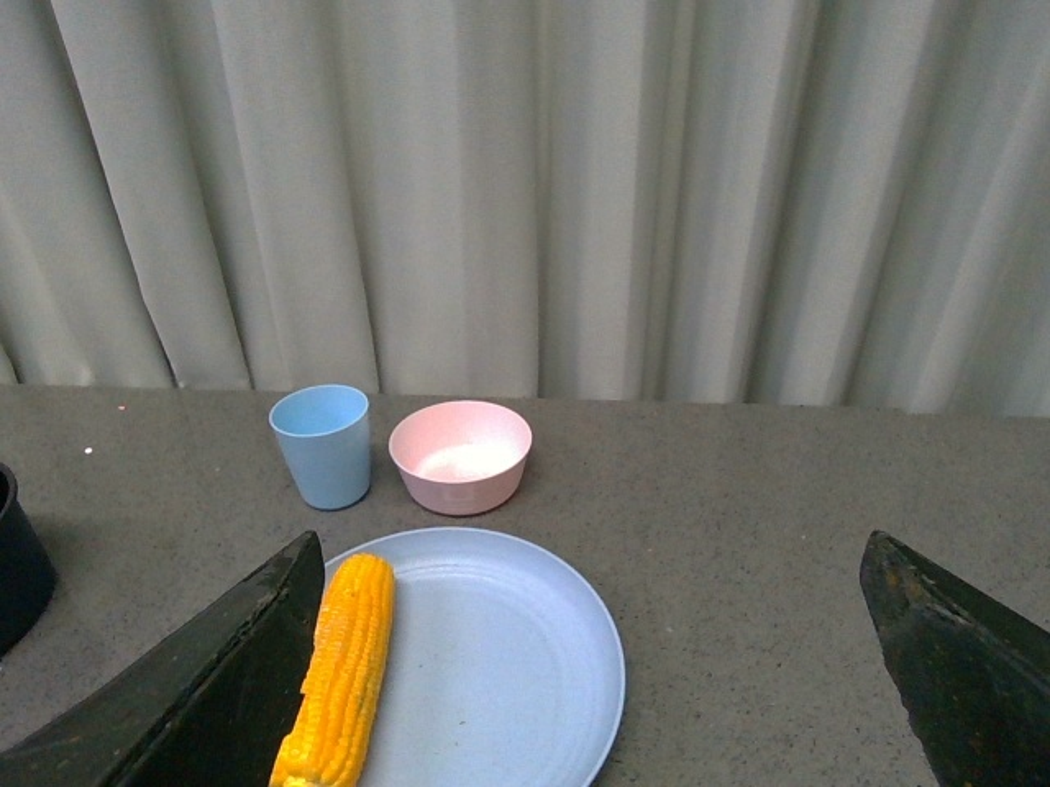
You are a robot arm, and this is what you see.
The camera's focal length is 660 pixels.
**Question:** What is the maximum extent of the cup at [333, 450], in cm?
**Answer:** 10.2 cm

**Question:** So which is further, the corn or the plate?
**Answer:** the plate

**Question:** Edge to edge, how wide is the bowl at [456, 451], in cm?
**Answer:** 11.2 cm

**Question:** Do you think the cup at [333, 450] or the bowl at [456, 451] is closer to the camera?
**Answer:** the cup

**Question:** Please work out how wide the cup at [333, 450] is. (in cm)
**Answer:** 6.5 cm

